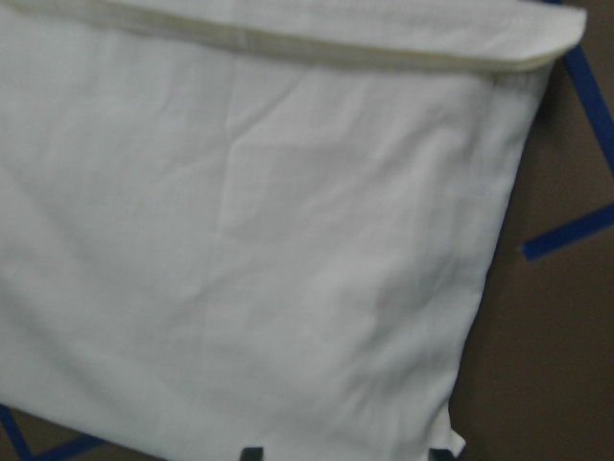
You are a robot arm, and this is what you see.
(1) Please identify which of the spot at pixel (98, 261) and the spot at pixel (478, 177) is nearest the camera.
Solution: The spot at pixel (478, 177)
(2) I'd like to know the distance between the spot at pixel (245, 199) and the spot at pixel (35, 352). Roughly is fine.
Solution: Approx. 0.17 metres
(3) How far back from the lens is the spot at pixel (245, 199)? Roughly is fine.
Solution: Approx. 0.24 metres
(4) Can you tell how far the spot at pixel (35, 352) is from the camera? Roughly is fine.
Solution: Approx. 0.27 metres
(5) How far apart, point to point, are the spot at pixel (265, 364) and the spot at pixel (369, 89)? Roughly is fine.
Solution: Approx. 0.16 metres
(6) Work out how far the spot at pixel (98, 261) is from the spot at pixel (478, 177). Roughly is fine.
Solution: Approx. 0.22 metres
